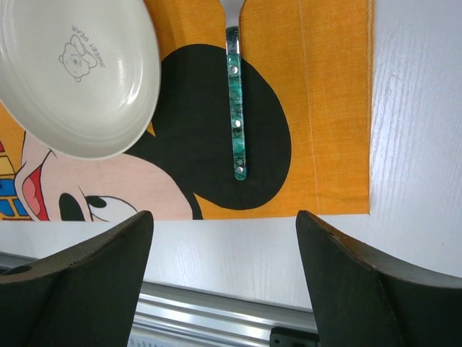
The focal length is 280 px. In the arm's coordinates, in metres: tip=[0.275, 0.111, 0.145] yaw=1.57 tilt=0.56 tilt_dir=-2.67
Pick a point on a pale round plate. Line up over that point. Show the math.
Pale round plate: at (81, 61)
Spot straight below the gripper: (263, 147)
Error right in the image ~ -0.184 m
Error up in the image ~ 0.075 m
Image right, in the arm's axes = (cos(yaw), sin(yaw)) = (cos(1.57), sin(1.57)) = (0.001, 1.000)
Image up, in the arm's axes = (-sin(yaw), cos(yaw)) = (-1.000, 0.001)
Move = error right * image right + error up * image up = -0.184 * (0.001, 1.000) + 0.075 * (-1.000, 0.001) = (-0.075, -0.184) m
Target = tip + move = (0.275, 0.111) + (-0.075, -0.184) = (0.200, -0.073) m
Distance to move = sqrt((-0.075)**2 + (-0.184)**2) = 0.199 m
Lined up to begin with (within 0.02 m)? 0.199 >= 0.02, so no
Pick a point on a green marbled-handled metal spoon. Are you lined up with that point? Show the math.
Green marbled-handled metal spoon: at (234, 59)
Spot straight below the gripper: (263, 147)
Error right in the image ~ -0.026 m
Error up in the image ~ 0.076 m
Image right, in the arm's axes = (cos(yaw), sin(yaw)) = (cos(1.57), sin(1.57)) = (0.001, 1.000)
Image up, in the arm's axes = (-sin(yaw), cos(yaw)) = (-1.000, 0.001)
Move = error right * image right + error up * image up = -0.026 * (0.001, 1.000) + 0.076 * (-1.000, 0.001) = (-0.076, -0.026) m
Target = tip + move = (0.275, 0.111) + (-0.076, -0.026) = (0.199, 0.085) m
Distance to move = sqrt((-0.076)**2 + (-0.026)**2) = 0.080 m
Lined up (within 0.02 m)? 0.080 >= 0.02, so no
